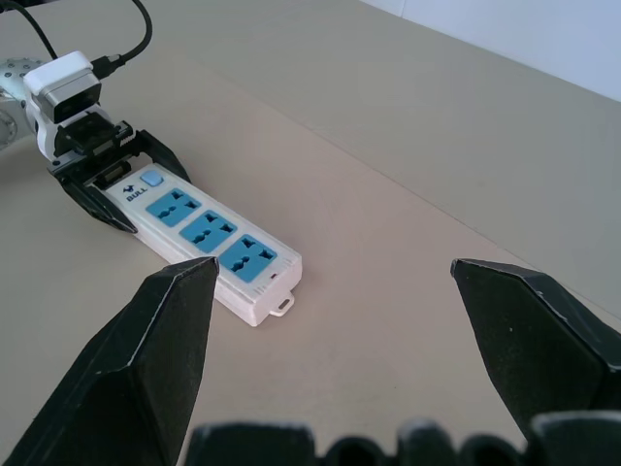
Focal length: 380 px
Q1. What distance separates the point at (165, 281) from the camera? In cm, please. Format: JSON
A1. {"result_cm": 7.5}

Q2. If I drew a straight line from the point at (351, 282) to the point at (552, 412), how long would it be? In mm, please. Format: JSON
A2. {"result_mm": 253}

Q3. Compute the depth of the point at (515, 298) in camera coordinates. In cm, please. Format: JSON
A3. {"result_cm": 7.5}

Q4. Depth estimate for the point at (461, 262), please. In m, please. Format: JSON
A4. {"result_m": 0.097}

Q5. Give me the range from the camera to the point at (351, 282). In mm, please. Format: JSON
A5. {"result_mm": 320}

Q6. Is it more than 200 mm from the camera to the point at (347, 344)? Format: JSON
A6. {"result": true}

